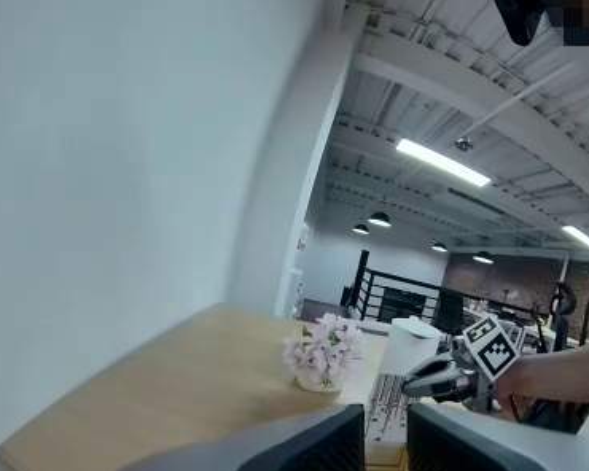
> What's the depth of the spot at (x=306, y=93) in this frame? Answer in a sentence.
I'd estimate 1.48 m.
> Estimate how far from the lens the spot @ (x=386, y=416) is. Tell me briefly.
Close to 0.31 m.
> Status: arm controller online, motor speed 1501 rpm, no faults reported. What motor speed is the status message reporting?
1501 rpm
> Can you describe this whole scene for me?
A light wooden table stands beside a plain pale wall, with pink flowers and a white container on it. An arm reaches in from the right near a gripper with a black-and-white square marker. Behind is a large open room with a white ceiling, bright lights, a black railing and a brick wall.
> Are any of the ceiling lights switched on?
Yes, they're lit
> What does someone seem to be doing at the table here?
Handling a white container with a gripper
